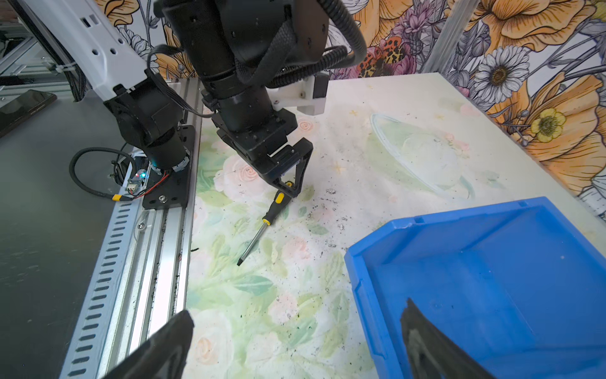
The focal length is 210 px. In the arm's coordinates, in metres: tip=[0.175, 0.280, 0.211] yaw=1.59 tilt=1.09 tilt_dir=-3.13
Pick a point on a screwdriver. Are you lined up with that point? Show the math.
Screwdriver: at (276, 209)
Going straight down, the gripper lands at: (290, 347)
Error right in the picture: about -0.026 m
Error up in the picture: about 0.177 m
Picture right, in the arm's axes = (cos(yaw), sin(yaw)) = (cos(1.59), sin(1.59)) = (-0.019, 1.000)
Picture up, in the arm's axes = (-sin(yaw), cos(yaw)) = (-1.000, -0.019)
Move = error right * picture right + error up * picture up = -0.026 * (-0.019, 1.000) + 0.177 * (-1.000, -0.019) = (-0.177, -0.029) m
Target = tip + move = (0.175, 0.280) + (-0.177, -0.029) = (-0.002, 0.251) m
Length of the move = sqrt((-0.177)^2 + (-0.029)^2) = 0.179 m
Lined up (within 0.02 m)? 0.179 >= 0.02, so no
